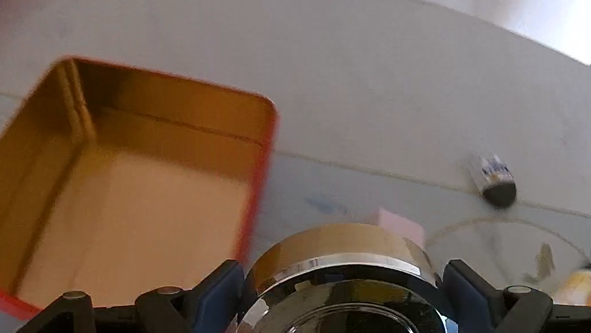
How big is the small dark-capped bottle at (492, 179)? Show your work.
Actual span ≈ 5.1 cm
Edges: (480, 157), (508, 207)
Apparent span = √((508 − 480)² + (207 − 157)²) = 57 px
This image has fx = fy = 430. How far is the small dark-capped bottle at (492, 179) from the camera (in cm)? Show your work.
Depth = focal length × actual span / apparent span = 430 × 5.1 / 57 = 38.5 cm
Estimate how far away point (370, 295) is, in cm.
11.8
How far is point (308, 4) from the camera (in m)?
0.478
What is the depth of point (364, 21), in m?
0.481
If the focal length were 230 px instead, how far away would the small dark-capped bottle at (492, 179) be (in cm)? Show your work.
Depth = focal length × actual span / apparent span = 230 × 5.1 / 57 = 20.6 cm
